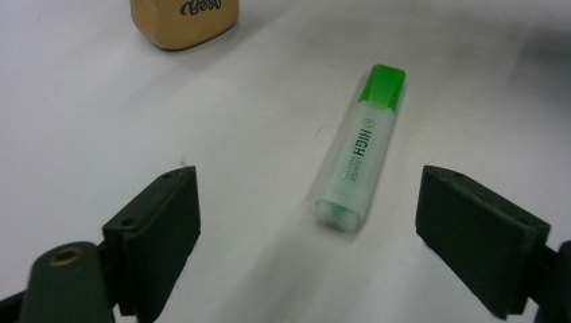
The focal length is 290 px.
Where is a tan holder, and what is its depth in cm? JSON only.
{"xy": [185, 20], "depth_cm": 20.7}
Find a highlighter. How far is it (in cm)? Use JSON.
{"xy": [364, 144], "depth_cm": 16.0}
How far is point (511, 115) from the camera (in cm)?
19.2
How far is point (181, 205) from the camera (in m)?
0.082
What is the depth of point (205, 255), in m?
0.142
